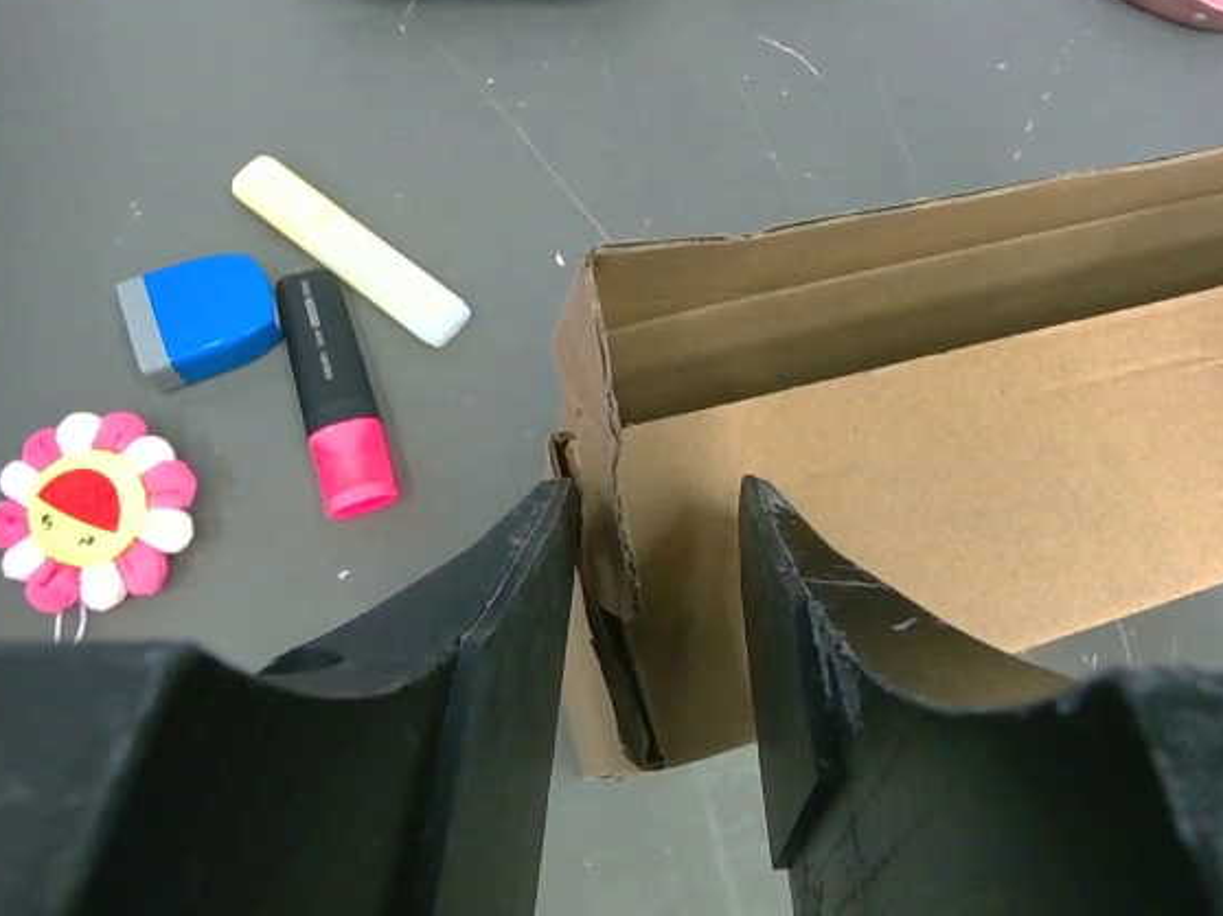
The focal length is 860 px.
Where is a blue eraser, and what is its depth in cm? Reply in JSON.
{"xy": [200, 314], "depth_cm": 32.7}
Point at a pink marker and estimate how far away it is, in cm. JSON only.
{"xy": [345, 428], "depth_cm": 32.1}
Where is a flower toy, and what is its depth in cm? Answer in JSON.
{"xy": [88, 527], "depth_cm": 29.3}
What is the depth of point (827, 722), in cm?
7.3
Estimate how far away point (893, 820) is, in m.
0.060
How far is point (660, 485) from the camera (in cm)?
16.7
